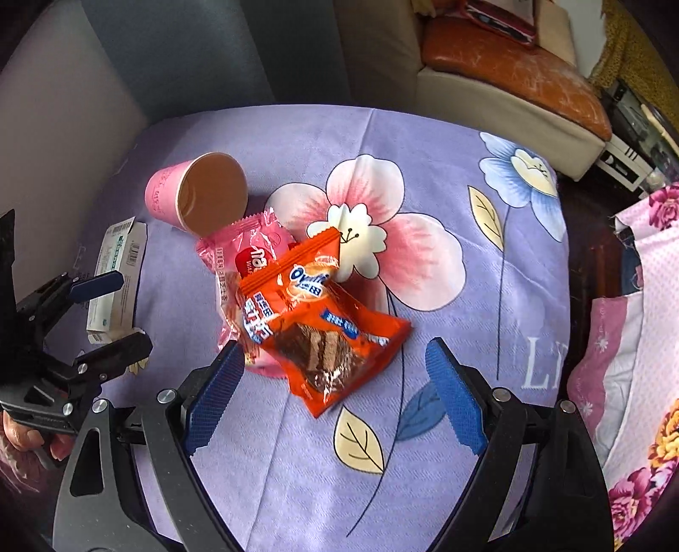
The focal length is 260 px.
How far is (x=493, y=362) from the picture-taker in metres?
0.148

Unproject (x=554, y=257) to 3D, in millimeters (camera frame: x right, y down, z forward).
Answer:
(184, -14, 162)

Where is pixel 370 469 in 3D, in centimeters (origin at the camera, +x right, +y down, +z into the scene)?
(2.3, 13.0, 13.7)

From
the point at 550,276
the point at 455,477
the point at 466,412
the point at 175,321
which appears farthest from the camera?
the point at 175,321

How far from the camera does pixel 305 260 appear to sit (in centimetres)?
14.9

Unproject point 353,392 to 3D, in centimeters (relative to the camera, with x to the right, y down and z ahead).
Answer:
(1.2, 7.5, 15.5)

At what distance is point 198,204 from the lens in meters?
0.172

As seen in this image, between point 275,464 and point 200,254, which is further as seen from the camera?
point 200,254

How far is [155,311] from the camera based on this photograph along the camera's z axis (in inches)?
7.83

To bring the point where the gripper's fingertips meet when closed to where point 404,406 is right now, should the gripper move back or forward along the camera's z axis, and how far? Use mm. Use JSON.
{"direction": "forward", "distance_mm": 20}

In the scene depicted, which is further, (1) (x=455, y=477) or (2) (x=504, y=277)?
(2) (x=504, y=277)

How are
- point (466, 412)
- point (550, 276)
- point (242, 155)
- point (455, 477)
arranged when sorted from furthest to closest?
point (242, 155) > point (550, 276) > point (455, 477) > point (466, 412)

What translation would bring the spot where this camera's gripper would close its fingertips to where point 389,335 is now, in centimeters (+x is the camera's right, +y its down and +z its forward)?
(3.0, -0.2, 1.5)

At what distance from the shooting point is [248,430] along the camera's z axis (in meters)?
0.156

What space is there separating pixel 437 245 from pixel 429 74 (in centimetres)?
65.4

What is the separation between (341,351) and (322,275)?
0.136 ft

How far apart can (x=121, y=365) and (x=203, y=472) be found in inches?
4.63

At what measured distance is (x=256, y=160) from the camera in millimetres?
238

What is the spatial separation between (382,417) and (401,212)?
0.149m

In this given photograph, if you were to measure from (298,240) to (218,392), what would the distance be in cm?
13.7

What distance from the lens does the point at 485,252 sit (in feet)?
0.573

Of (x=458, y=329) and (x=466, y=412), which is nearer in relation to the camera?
(x=466, y=412)

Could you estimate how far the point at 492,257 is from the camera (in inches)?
6.79

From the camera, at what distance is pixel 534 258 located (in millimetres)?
165

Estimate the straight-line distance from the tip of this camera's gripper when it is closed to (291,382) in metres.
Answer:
0.038

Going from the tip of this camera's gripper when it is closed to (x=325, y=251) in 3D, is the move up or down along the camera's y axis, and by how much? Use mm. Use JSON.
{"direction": "up", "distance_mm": 49}

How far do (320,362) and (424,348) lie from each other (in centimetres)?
7.1
